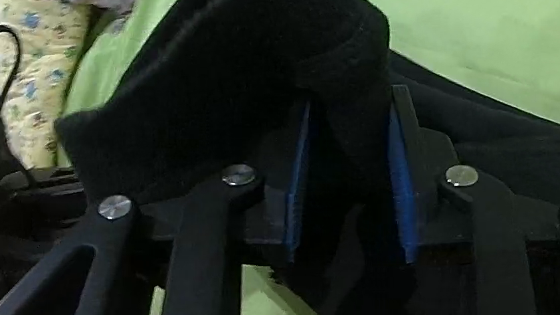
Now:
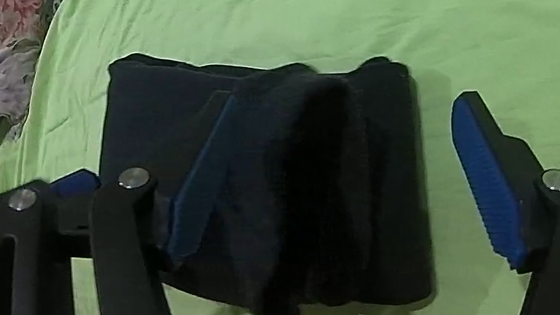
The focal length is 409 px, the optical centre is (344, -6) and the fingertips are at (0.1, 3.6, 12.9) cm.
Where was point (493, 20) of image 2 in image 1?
out of view
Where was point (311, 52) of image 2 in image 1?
[492, 65]
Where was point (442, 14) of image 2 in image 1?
out of view
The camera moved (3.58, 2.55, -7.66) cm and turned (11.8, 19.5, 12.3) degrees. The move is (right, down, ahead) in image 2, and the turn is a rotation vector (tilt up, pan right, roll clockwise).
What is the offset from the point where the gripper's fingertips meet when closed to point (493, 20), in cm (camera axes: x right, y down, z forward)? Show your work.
Same point in image 1: out of view, so can't triangulate
Depth by eye ≈ 20.4 cm
Right of the camera ≈ 7.8 cm
Down from the camera ≈ 1.3 cm
Offset = (right, down, depth) - fingertips = (7.8, 1.3, 20.4) - (0.1, 3.6, 12.9) = (7.7, -2.3, 7.5) cm
Between the fingers? no
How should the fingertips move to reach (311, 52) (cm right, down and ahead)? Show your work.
Same point in image 1: (492, 65)
Lens distortion: small
Corrected for the turn = (492, 65) rotated by (-11.8, -19.5, -12.3) degrees = (371, 130)
Shift in y = 130 - 52 = 78 px
Pixels from centre = 130 - (-6) = 136 px
Depth = (focal length * move down - pixels from centre * move ahead) / shift = (409 * 2.55 - 136 * (-7.66)) / 78 = (1042.95 - (-1041.76)) / 78 = 2084.71 / 78 = 26.7 cm
Right of the camera = (x - centre x) * depth / focal length = (311 - 344) * 26.7 / 409 = -2.2 cm
Down from the camera = (y - centre y) * depth / focal length = (52 - (-6)) * 26.7 / 409 = 3.8 cm
Offset = (right, down, depth) - fingertips = (-2.2, 3.8, 26.7) - (0.1, 3.6, 12.9) = (-2.3, 0.2, 13.8) cm
Between the fingers? no
